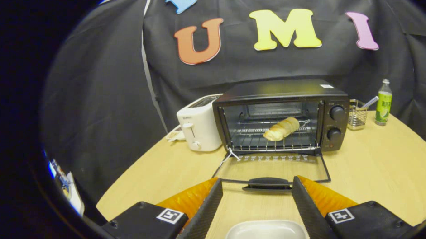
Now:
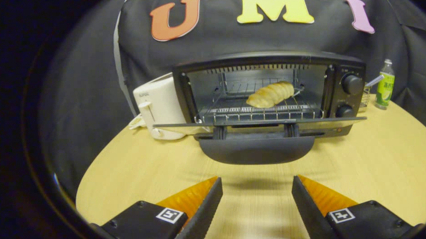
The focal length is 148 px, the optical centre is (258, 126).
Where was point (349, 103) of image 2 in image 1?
[337, 126]
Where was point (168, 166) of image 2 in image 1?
[206, 170]
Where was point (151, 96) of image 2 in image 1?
[193, 119]
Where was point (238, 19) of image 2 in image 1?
[255, 46]
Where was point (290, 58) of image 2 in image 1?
[292, 98]
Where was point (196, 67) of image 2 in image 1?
[229, 104]
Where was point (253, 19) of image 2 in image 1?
[268, 46]
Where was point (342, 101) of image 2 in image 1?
[331, 126]
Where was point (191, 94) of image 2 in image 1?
[225, 122]
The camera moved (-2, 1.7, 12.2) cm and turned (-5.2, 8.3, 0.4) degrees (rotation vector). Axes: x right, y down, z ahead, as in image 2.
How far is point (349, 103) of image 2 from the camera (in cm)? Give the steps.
Match in image 1: (337, 126)
Lens distortion: too large to triangulate
Depth ≈ 22.9 cm
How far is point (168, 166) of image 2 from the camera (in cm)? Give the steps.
Match in image 1: (206, 170)
Lens distortion: too large to triangulate
Depth ≈ 25.2 cm
